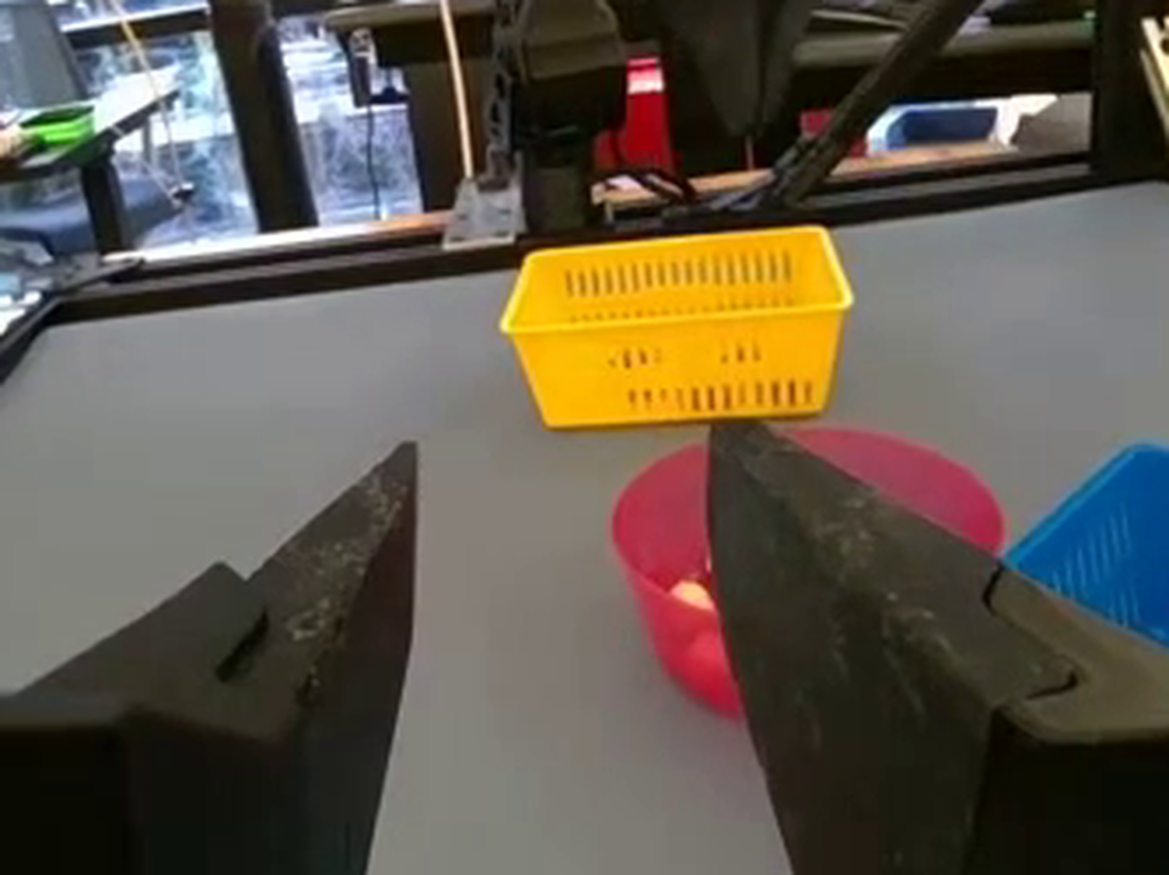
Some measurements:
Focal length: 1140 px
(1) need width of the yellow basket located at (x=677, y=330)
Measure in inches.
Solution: Maybe 6 in.
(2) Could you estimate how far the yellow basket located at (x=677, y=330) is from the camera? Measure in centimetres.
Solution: About 50 cm.
